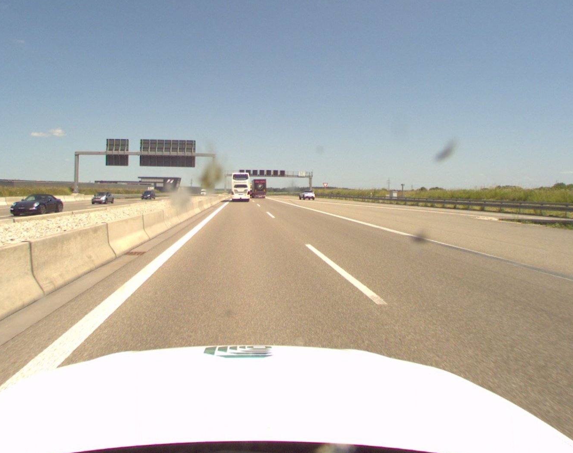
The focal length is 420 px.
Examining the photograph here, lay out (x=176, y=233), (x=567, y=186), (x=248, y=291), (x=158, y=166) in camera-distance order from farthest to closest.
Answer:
(x=158, y=166) → (x=567, y=186) → (x=176, y=233) → (x=248, y=291)

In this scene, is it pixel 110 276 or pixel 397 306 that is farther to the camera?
pixel 110 276

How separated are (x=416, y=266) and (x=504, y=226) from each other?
1142cm

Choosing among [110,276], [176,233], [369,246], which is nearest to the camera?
[110,276]

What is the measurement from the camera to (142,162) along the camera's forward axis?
62.9 m

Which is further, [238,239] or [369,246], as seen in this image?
[238,239]

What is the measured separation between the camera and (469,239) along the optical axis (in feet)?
45.5

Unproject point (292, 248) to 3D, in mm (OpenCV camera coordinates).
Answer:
(83, 550, 11544)

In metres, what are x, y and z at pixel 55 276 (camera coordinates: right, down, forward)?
(-3.73, 0.81, 6.36)

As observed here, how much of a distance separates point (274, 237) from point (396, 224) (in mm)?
7536

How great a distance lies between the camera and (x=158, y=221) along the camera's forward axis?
14984 millimetres

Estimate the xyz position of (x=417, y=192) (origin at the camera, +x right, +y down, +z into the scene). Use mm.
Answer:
(16222, -4463, 55641)

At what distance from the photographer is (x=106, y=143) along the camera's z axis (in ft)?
203

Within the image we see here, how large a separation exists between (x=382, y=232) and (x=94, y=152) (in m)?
57.9

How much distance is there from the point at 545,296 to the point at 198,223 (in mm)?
15376

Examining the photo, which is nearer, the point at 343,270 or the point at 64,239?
the point at 64,239

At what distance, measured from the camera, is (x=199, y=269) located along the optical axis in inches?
323

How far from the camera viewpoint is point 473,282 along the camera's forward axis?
295 inches

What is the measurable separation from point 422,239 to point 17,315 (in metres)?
12.1

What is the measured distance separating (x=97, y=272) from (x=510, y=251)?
9.81 m

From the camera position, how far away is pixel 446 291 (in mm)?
6813

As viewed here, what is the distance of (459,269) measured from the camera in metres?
8.60

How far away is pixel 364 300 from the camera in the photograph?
610 cm
